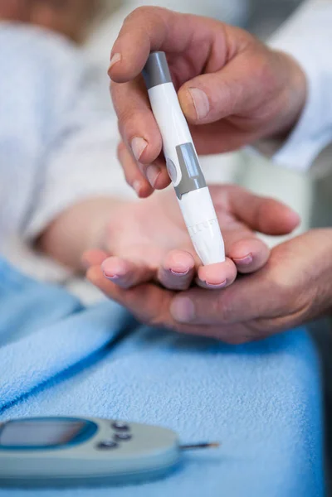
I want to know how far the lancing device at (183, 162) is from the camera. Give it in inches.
16.6
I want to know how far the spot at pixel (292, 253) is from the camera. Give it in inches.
18.5
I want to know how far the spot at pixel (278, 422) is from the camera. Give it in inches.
15.4
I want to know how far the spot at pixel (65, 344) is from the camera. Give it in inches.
17.5
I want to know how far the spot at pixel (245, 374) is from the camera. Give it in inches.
17.3
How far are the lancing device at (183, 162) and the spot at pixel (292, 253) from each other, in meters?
0.087
